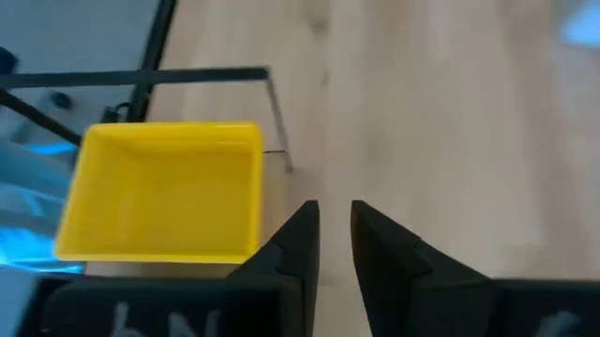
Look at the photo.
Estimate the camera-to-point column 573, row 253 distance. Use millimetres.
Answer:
308
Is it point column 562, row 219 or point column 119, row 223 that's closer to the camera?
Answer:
point column 119, row 223
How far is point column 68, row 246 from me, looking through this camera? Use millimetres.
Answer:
231
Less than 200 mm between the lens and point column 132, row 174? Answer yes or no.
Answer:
No.
